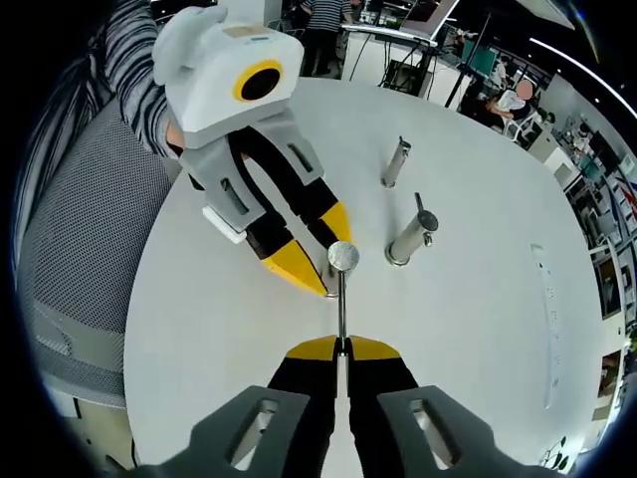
What distance is point column 175, row 351 from the camera at? Report lengths in cm. Return JSON. -> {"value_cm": 13.3}
Using depth, how far is point column 175, row 351 from point column 160, row 304? Report lengths in cm. Return JSON. -> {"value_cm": 4.9}
Camera distance of point column 344, row 213? Report lengths in cm. Return JSON. -> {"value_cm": 14.9}
What's the camera-distance offset of point column 194, row 218 beyond point column 160, row 304? Report lengths in cm. Return JSON. -> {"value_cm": 4.7}
